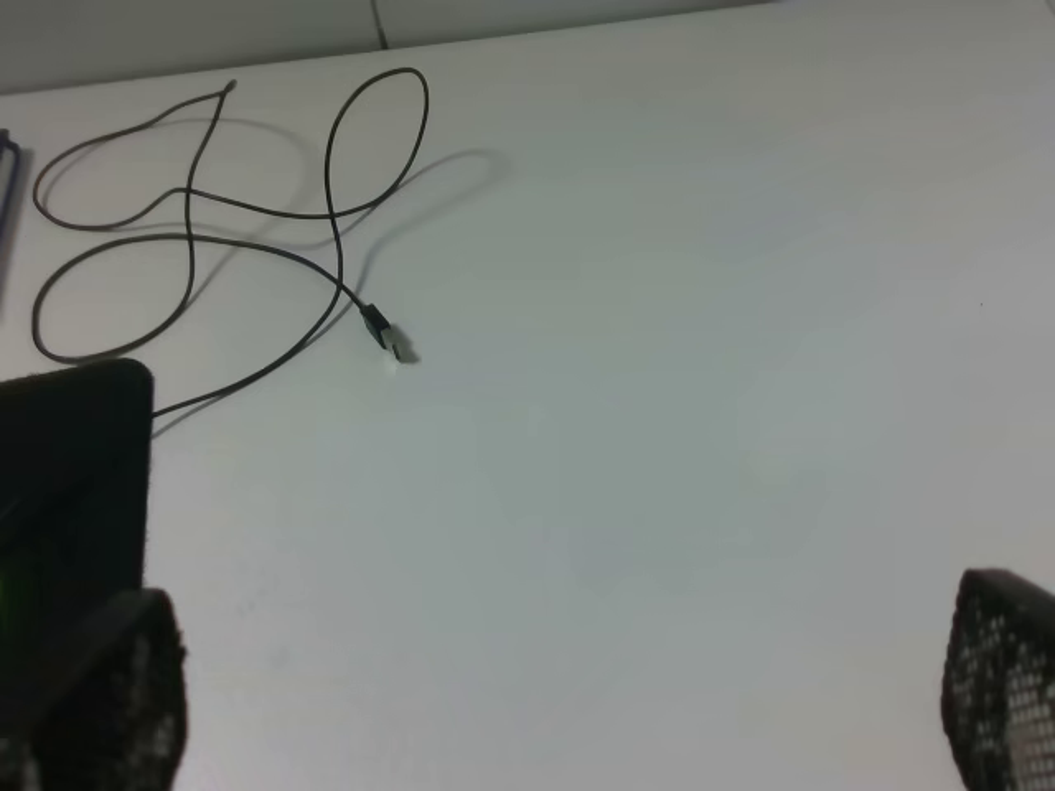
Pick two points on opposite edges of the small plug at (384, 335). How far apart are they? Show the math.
Real span ≈ 3.1 cm
Endpoints: (366, 307), (401, 360)
Span in the image = √((401 - 366)² + (360 - 307)²) = 64 px
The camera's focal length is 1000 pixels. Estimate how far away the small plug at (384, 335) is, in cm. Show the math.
Distance = focal length · real span / span in the image = 1000 · 3.1 / 64 = 48.4 cm
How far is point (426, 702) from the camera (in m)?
0.379
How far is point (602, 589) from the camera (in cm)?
40.3
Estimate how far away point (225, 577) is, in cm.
42.0
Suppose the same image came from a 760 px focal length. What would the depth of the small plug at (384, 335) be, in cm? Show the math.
Distance = focal length · real span / span in the image = 760 · 3.1 / 64 = 36.8 cm
